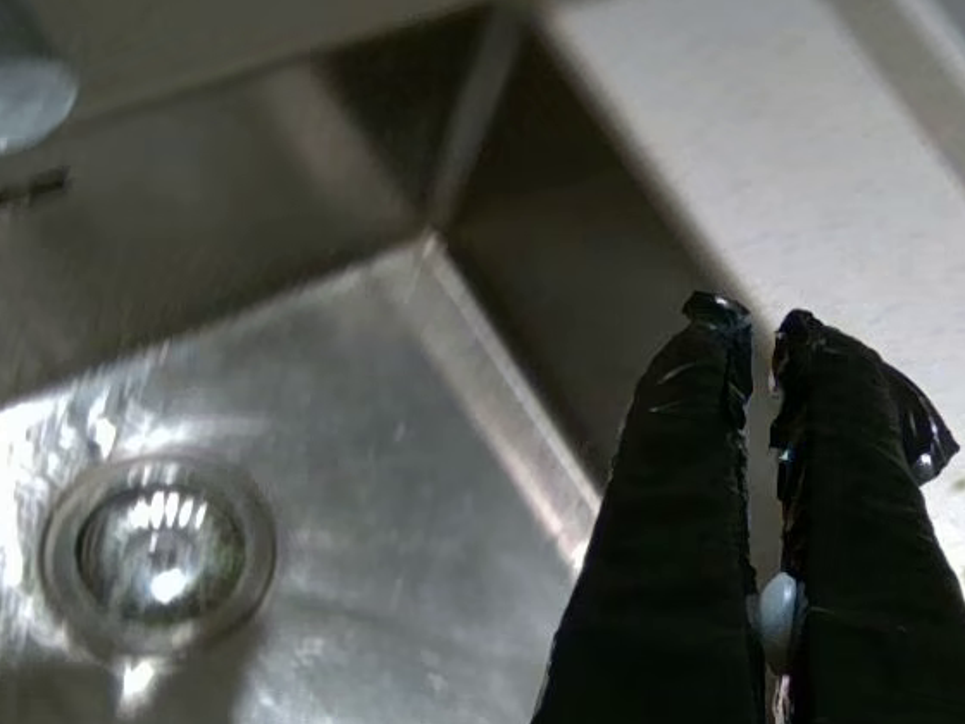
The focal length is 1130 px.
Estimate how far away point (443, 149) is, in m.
0.631
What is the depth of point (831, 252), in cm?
57.8
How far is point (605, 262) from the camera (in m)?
0.589
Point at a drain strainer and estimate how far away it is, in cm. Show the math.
Position in the image: (162, 524)
Edge pixels: (157, 457), (157, 654)
Apparent size = 654 − 457 = 197 px
Physical size ≈ 10.9 cm
Distance = focal length × physical size ÷ apparent size = 1130 × 10.9 ÷ 197 = 62.5 cm
